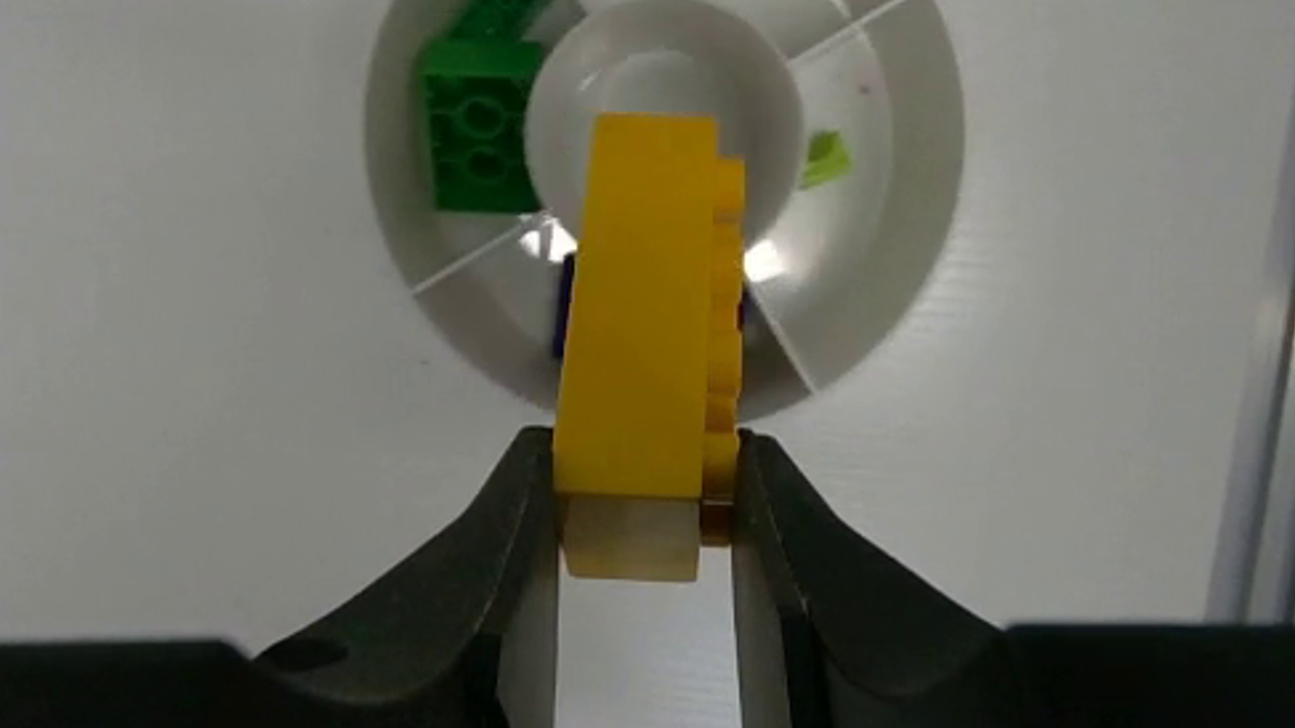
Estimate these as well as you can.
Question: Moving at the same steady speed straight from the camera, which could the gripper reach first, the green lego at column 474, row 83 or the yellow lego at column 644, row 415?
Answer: The yellow lego

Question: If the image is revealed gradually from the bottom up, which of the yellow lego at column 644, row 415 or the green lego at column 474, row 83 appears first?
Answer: The yellow lego

